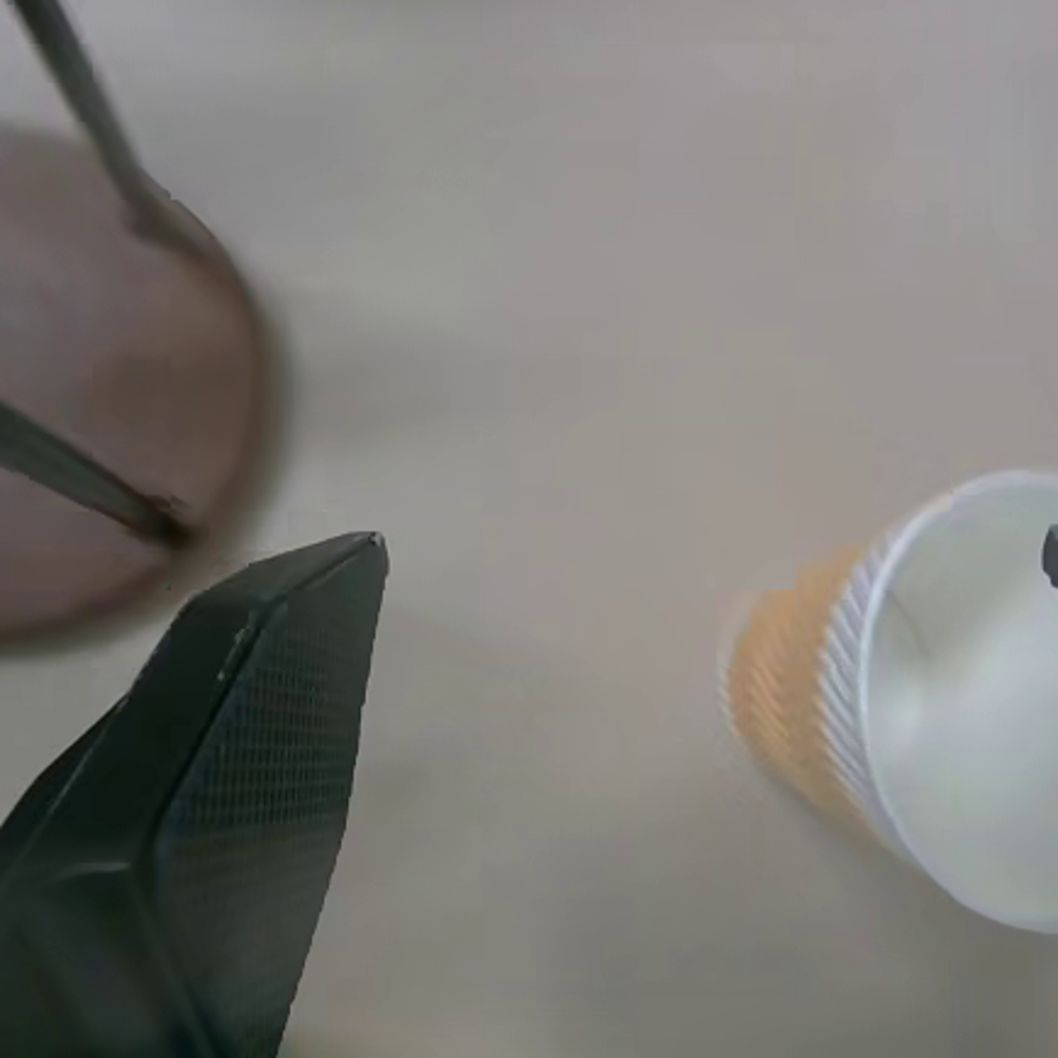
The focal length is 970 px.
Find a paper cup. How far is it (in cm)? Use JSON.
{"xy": [912, 686], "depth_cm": 23.5}
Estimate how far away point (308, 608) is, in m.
0.08
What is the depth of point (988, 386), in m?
0.27
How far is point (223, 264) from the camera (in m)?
0.21
